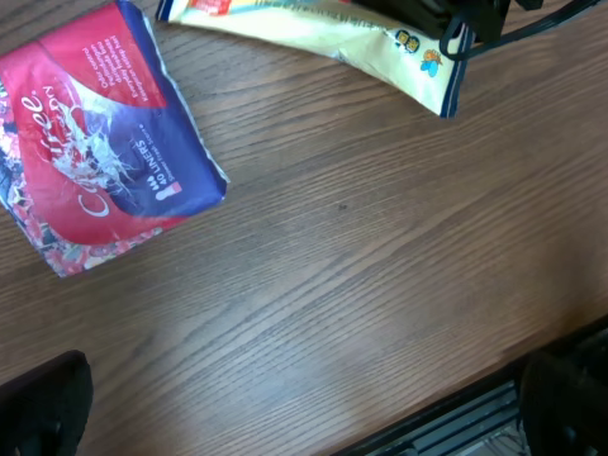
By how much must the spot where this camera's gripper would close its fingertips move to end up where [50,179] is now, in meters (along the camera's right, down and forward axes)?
(-0.147, -0.063, 0.143)

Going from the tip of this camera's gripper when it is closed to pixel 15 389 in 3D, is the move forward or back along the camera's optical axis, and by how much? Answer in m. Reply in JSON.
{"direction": "back", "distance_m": 0.022}

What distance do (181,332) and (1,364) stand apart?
0.135m

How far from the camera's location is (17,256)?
29.5cm

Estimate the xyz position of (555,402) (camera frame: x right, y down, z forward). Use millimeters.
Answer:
(46, 32, 75)

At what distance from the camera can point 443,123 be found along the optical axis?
0.359 m

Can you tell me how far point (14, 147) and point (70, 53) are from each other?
62mm

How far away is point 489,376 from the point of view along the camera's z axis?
45.0 centimetres

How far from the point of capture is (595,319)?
18.68 inches

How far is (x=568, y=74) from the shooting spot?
1.248ft

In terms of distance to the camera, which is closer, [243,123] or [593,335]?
[243,123]

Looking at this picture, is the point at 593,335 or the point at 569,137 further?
the point at 593,335

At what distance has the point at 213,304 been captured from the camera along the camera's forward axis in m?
0.345

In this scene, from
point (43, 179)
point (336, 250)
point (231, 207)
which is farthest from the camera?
point (336, 250)

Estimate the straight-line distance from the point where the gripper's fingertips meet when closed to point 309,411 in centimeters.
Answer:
33.6

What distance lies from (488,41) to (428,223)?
17.7 cm

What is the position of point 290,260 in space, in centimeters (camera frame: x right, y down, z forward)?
(-1.2, 2.8, 35.3)

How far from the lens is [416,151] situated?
0.359 metres

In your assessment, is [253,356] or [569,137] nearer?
[253,356]

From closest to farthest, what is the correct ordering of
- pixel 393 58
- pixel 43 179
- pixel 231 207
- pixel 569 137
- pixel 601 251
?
pixel 43 179 → pixel 393 58 → pixel 231 207 → pixel 569 137 → pixel 601 251

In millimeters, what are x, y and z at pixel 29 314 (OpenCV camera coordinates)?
(-208, 66, 307)

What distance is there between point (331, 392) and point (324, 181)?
0.675 ft

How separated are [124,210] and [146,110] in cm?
6.2

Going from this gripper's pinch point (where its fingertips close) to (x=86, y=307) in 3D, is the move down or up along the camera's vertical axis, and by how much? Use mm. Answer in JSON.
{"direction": "down", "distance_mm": 28}

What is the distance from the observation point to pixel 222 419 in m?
0.375

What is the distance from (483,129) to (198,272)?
28.0 cm

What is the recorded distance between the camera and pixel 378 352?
40.3 centimetres
